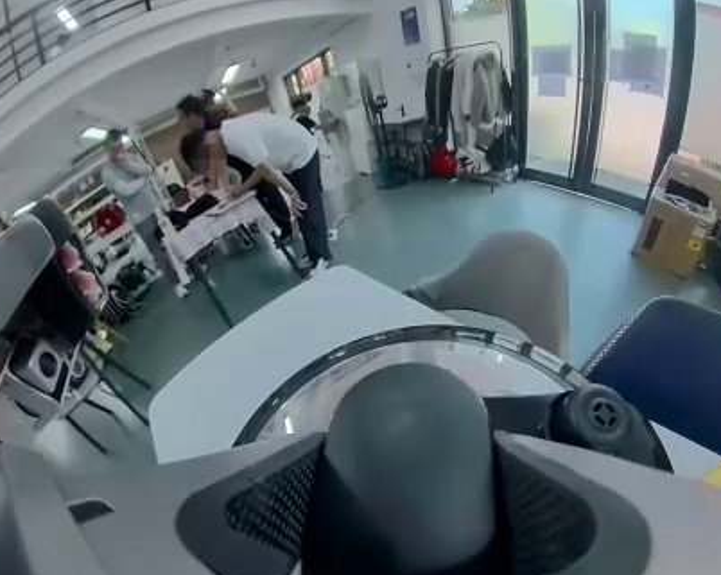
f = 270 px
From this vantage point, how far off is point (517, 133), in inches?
110.3 inches

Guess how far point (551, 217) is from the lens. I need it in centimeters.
228.3 centimeters

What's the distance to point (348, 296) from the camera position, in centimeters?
67.9 centimeters

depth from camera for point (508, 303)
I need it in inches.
28.1 inches

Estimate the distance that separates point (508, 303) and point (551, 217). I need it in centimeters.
228.6 centimeters

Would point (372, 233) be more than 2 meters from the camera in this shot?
Yes

